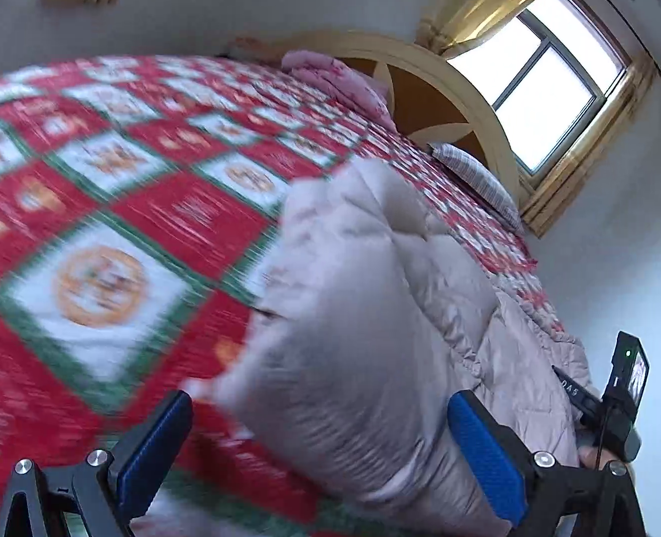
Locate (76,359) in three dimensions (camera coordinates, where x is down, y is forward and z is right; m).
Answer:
(0.034, 0.091, -0.105)

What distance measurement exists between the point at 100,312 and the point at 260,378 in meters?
0.092

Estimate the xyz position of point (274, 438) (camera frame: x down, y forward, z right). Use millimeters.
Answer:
(54, 88, -18)

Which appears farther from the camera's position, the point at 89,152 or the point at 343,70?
the point at 343,70

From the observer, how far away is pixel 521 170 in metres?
1.655

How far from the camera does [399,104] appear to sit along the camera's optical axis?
1545 mm

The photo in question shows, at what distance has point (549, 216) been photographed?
1581mm

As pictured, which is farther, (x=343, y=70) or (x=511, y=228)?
(x=511, y=228)

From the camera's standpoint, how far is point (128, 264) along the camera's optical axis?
14.0 cm

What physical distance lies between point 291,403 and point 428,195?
2.322 ft

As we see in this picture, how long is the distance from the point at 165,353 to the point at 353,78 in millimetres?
1371

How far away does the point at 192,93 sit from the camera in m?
0.391

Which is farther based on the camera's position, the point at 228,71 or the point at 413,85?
the point at 413,85

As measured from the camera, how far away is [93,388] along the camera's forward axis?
0.290 feet

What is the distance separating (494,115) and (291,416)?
1.907 metres

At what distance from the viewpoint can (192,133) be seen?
0.290 metres

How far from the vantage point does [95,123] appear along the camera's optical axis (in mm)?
211
